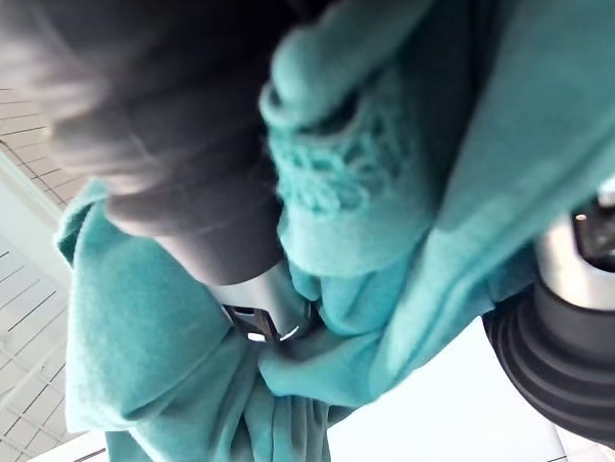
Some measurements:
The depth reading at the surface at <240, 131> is 6.0 cm.
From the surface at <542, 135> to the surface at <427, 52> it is 2.8 cm.
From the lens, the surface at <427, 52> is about 6.2 cm away.
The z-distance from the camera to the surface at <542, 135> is 6.2 cm.
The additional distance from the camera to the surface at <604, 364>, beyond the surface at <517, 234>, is 2.6 cm.
